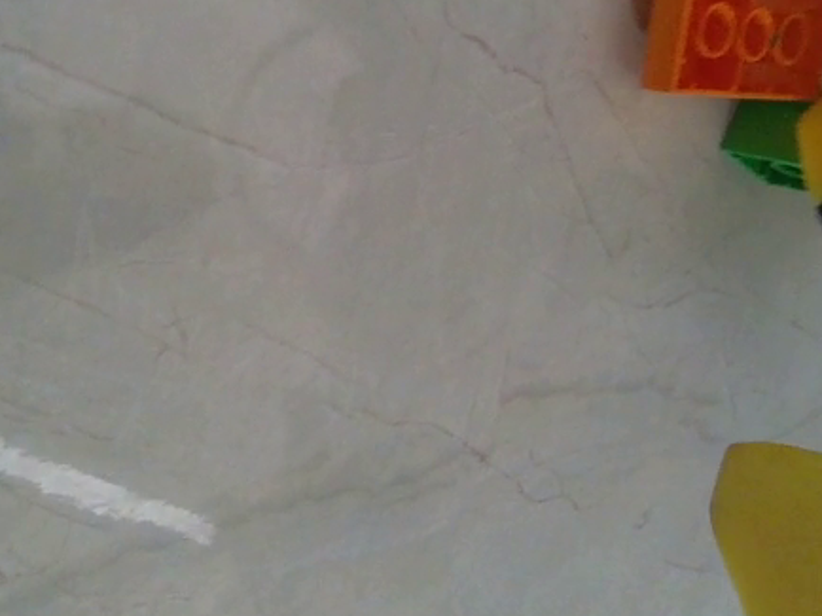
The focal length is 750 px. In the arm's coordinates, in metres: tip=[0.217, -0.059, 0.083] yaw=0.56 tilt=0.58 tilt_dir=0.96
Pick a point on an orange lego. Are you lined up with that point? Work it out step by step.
Orange lego: at (737, 29)
Going straight down, the gripper lands at: (161, 311)
Error right in the picture ≈ 0.140 m
Error up in the picture ≈ 0.055 m
Picture right, in the arm's axes = (cos(yaw), sin(yaw)) = (cos(0.56), sin(0.56)) = (0.847, 0.531)
Picture up, in the arm's axes = (-sin(yaw), cos(yaw)) = (-0.531, 0.847)
Move = error right × picture right + error up × picture up = 0.140 × (0.847, 0.531) + 0.055 × (-0.531, 0.847) = (0.089, 0.121) m
Target = tip + move = (0.217, -0.059) + (0.089, 0.121) = (0.306, 0.062) m
Length of the move = √(0.089² + 0.121²) = 0.150 m
Lined up (within 0.02 m)? 0.150 ≥ 0.02, so no
